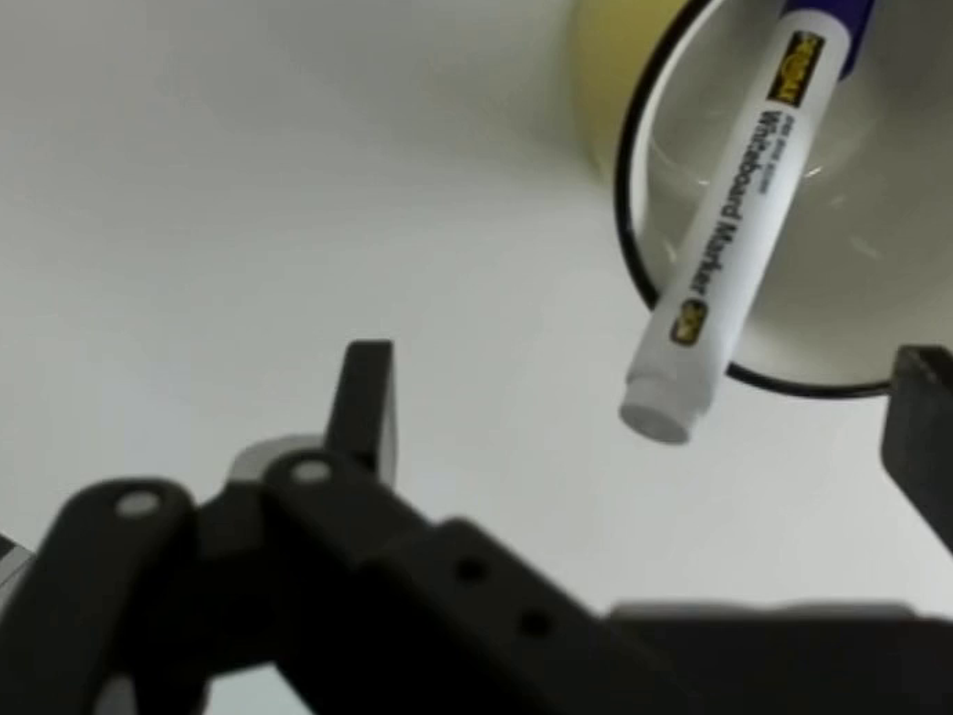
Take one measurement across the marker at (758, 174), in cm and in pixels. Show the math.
Actual size ≈ 1.4 cm
Edges: (722, 159), (795, 190)
Apparent size = √((795 - 722)² + (190 - 159)²) = 79 px
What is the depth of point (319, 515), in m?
0.110
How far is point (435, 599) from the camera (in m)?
0.088
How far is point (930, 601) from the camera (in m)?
0.354
